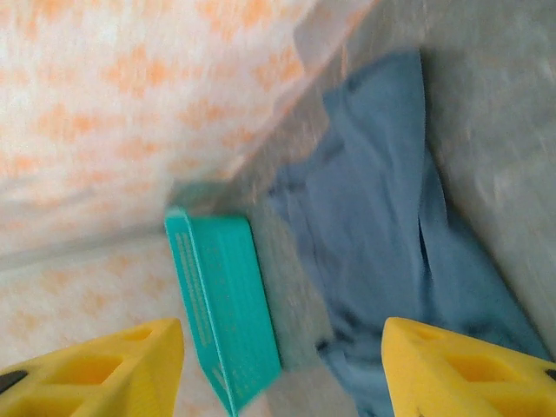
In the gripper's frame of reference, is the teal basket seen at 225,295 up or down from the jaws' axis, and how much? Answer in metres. Down 0.275m.
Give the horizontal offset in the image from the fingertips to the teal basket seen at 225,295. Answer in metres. Left 0.085m.
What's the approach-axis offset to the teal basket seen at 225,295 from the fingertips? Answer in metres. Roughly 0.333m.
